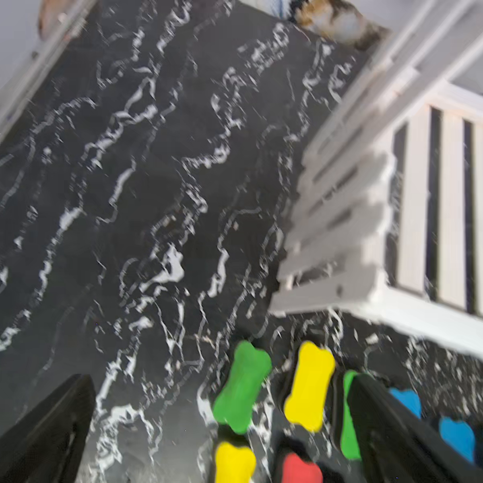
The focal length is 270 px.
Question: How wide is the green eraser at [251, 366], so I know how far to open the claw?
Answer: I'd estimate 1.3 inches.

Question: Does the yellow eraser at [316, 364] have a width larger than 2 inches?
Answer: no

